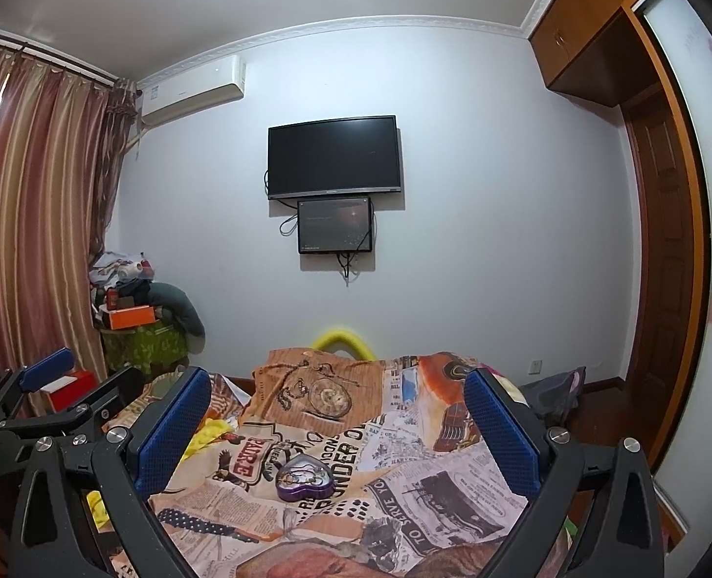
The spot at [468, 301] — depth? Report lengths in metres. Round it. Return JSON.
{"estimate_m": 1.6}

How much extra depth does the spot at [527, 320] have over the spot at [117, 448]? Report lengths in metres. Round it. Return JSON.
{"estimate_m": 1.5}

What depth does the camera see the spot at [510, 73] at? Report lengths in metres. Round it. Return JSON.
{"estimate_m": 1.4}

